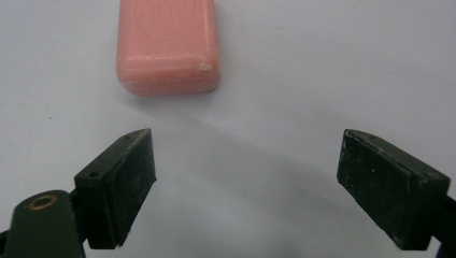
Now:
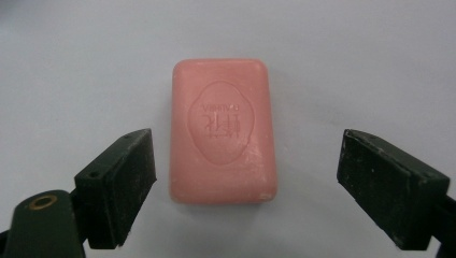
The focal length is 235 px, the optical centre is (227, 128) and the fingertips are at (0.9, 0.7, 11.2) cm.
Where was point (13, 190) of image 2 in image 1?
out of view
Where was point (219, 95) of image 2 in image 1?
out of view
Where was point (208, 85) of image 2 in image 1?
out of view
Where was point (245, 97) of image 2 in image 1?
out of view
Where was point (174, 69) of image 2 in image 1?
out of view
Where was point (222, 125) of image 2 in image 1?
[165, 11]
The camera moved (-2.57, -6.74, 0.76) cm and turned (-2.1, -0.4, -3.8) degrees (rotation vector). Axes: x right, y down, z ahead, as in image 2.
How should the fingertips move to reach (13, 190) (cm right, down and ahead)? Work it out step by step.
Match in image 1: out of view, so can't triangulate
Estimated depth: about 13.4 cm
Right of the camera = (x - centre x) * depth / focal length = (13 - 227) * 13.4 / 235 = -12.2 cm
Down from the camera = (y - centre y) * depth / focal length = (190 - 128) * 13.4 / 235 = 3.5 cm
Offset = (right, down, depth) - fingertips = (-12.2, 3.5, 13.4) - (0.9, 0.7, 11.2) = (-13.1, 2.8, 2.2) cm
Would the fingertips close on that exact spot? no
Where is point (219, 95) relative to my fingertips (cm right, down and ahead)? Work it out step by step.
Match in image 1: out of view, so can't triangulate
Estimated depth: about 11.8 cm
Right of the camera = (x - centre x) * depth / focal length = (219 - 227) * 11.8 / 235 = -0.4 cm
Down from the camera = (y - centre y) * depth / focal length = (95 - 128) * 11.8 / 235 = -1.7 cm
Offset = (right, down, depth) - fingertips = (-0.4, -1.7, 11.8) - (0.9, 0.7, 11.2) = (-1.3, -2.4, 0.6) cm
Would the fingertips close on that exact spot? no
